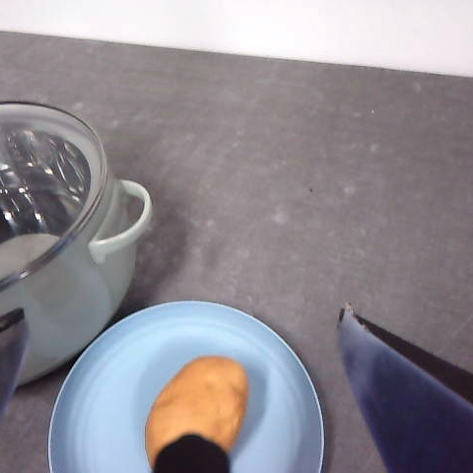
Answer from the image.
Q1. From the jaws, how far left or right is the handle located at (x=109, y=245), in mm? Digits only. Positive means left.
A1. +54

Q2. Estimate the straight-line distance from the gripper tips to the lid located at (x=24, y=165). [mm] Digits only.
A2. 351

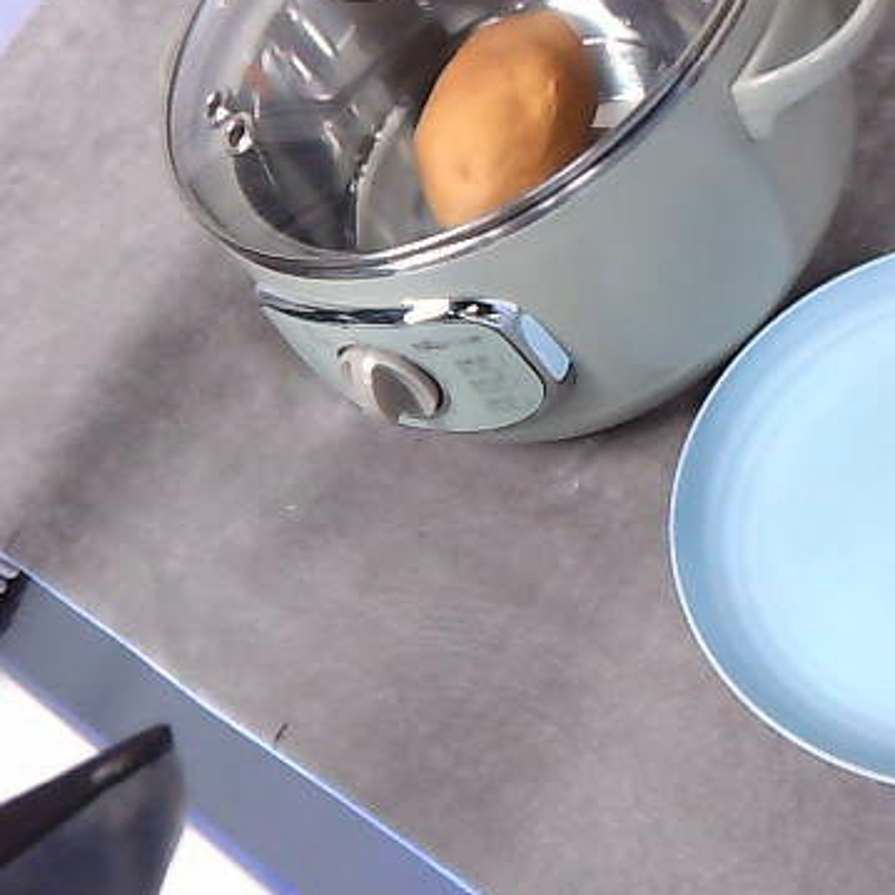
Q3. From the jaws, how far left or right is the handle located at (x=766, y=93), in mm? Digits only. Use signs: + is left.
A3. -59

Q4. Estimate the straight-line distance from the gripper tips to the lid located at (x=300, y=83). [mm] Digits only.
A4. 418

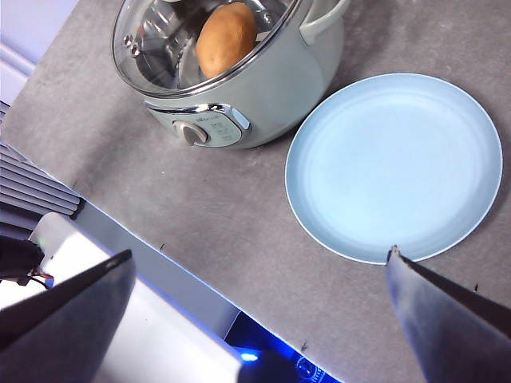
Q5. From the jaws, how far left or right is the plate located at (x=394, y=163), in mm? Digits only. Positive means left.
A5. -136

Q6. Estimate the straight-line distance from the gripper tips to the potato. [mm] Digits only.
A6. 326

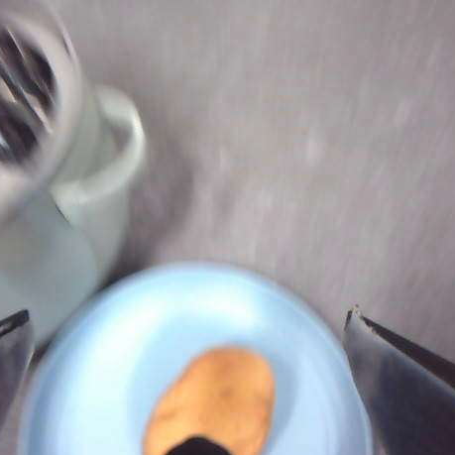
Q7. From the jaws, how far left or right is the handle located at (x=77, y=195), in mm? Digits only. Positive means left.
A7. +59

Q8. Estimate the straight-line distance from the gripper tips to the plate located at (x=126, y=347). [mm] Digits only.
A8. 188

